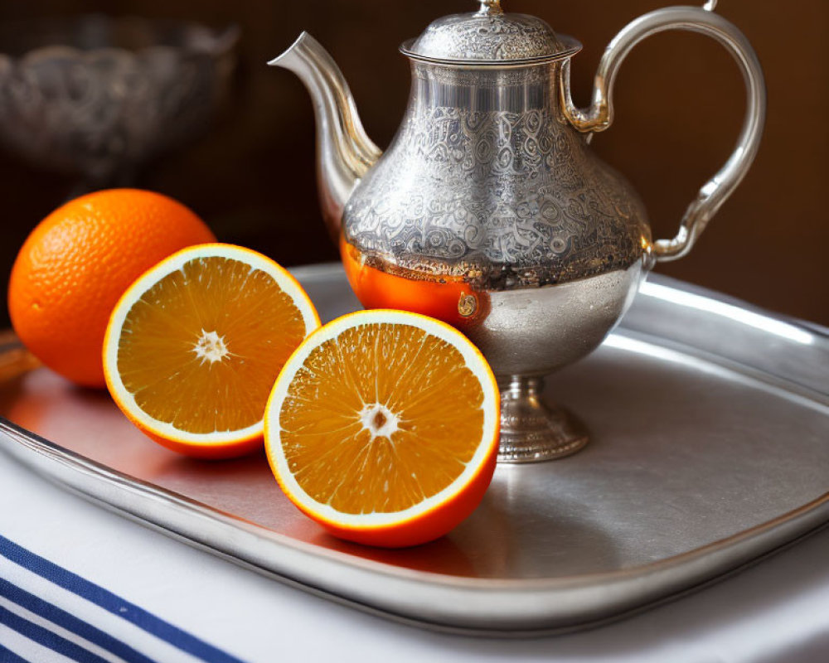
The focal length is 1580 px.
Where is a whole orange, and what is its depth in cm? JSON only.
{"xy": [91, 272], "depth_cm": 58.2}
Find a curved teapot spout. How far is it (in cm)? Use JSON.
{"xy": [331, 127], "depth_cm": 59.2}
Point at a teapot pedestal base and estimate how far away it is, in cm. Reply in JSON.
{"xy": [535, 425], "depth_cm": 57.1}
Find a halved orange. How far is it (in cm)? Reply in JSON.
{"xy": [384, 428], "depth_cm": 49.8}
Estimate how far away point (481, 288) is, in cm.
52.8
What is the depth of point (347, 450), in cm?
49.7
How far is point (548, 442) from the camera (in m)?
0.565
